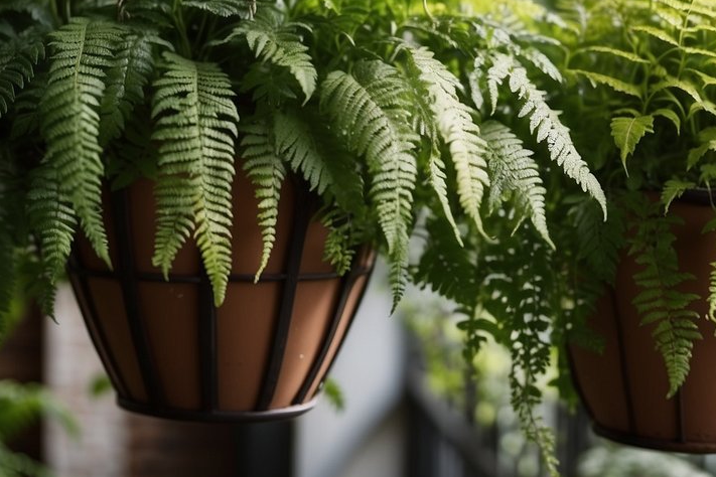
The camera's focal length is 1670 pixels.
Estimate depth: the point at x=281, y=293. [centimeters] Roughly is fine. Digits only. 180
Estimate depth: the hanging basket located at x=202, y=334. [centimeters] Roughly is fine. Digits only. 178
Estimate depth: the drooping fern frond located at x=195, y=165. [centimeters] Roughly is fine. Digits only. 161
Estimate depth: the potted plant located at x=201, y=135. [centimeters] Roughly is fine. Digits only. 162
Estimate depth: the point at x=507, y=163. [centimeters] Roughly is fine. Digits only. 168
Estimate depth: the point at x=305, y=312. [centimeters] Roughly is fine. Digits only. 182
